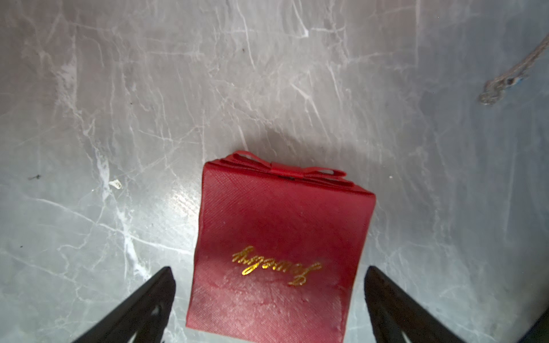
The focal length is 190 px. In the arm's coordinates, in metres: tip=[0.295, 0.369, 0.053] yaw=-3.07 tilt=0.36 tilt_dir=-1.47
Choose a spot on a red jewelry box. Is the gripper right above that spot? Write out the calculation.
Red jewelry box: pixel (278, 237)
Spot straight below the gripper: (269, 274)
Error right in the picture ~ 0.004 m
Error up in the picture ~ 0.018 m
Picture right, in the arm's axes = (cos(yaw), sin(yaw)) = (cos(-3.07), sin(-3.07)) = (-0.997, -0.072)
Picture up, in the arm's axes = (-sin(yaw), cos(yaw)) = (0.072, -0.997)
Move = error right * picture right + error up * picture up = 0.004 * (-0.997, -0.072) + 0.018 * (0.072, -0.997) = (-0.003, -0.018) m
New position = tip + move = (0.295, 0.369) + (-0.003, -0.018) = (0.292, 0.351) m
Length of the move = sqrt((-0.003)**2 + (-0.018)**2) = 0.018 m
Lined up (within 0.02 m)? 0.018 < 0.02, so yes
